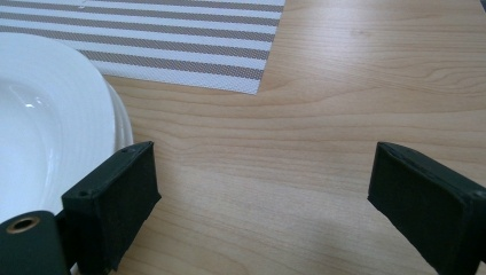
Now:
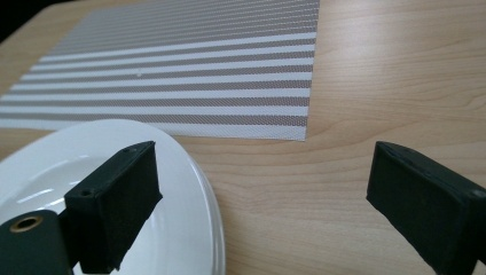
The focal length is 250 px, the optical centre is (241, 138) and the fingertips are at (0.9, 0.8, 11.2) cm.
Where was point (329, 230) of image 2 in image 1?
[265, 190]
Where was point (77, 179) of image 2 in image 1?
out of view
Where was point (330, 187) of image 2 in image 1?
[275, 145]
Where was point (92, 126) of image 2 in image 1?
out of view
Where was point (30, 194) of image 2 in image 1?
out of view
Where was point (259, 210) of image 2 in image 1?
[192, 163]
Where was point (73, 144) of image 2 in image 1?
out of view
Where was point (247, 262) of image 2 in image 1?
[166, 219]
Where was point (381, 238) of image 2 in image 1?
[319, 202]
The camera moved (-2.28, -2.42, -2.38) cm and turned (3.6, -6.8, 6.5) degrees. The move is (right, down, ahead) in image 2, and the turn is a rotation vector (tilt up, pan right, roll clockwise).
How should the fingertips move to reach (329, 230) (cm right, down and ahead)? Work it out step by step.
In image 1: (265, 190)
Lens distortion: small
Corrected for the turn = (265, 190) rotated by (-3.6, 6.8, -6.5) degrees = (303, 203)
Disparity in y = 203 - 230 = -27 px
Pixels from centre = 203 - 138 = 65 px
Depth = (focal length · move down - pixels from centre · move ahead) / disparity = (250 · (-2.42) - 65 · (-2.38)) / (-27) = (-605 - (-154.7)) / (-27) = -450.3 / (-27) = 16.7 cm
Right of the camera ≈ 5.9 cm
Down from the camera ≈ 6.3 cm
From the fingertips = (right, down, depth) - fingertips = (5.9, 6.3, 16.7) - (0.9, 0.8, 11.2) = (5.0, 5.5, 5.5) cm
Between the fingers? no
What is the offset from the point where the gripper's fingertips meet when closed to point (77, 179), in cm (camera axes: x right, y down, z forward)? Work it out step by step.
In image 1: out of view, so can't triangulate
Estimated depth ≈ 18.8 cm
Right of the camera ≈ -12.5 cm
Down from the camera ≈ 3.1 cm
From the fingertips = (right, down, depth) - fingertips = (-12.5, 3.1, 18.8) - (0.9, 0.8, 11.2) = (-13.4, 2.3, 7.6) cm
Between the fingers? no
